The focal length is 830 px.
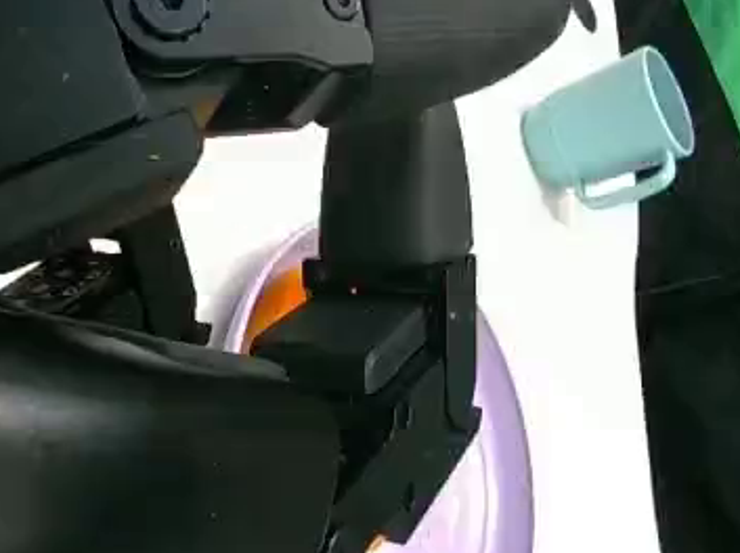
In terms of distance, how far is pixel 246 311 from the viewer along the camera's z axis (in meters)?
0.30

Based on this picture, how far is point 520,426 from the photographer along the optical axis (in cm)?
41.5

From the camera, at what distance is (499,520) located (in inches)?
15.52

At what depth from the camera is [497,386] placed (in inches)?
16.53
